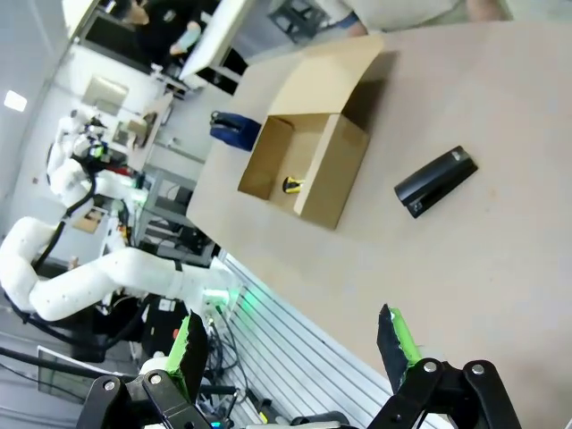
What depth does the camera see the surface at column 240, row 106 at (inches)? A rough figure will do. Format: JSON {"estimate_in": 41}
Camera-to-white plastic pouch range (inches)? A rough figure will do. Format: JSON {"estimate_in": null}
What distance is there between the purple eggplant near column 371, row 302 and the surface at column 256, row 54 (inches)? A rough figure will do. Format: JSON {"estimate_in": null}
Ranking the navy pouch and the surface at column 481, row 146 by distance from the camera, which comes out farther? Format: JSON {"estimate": "navy pouch"}
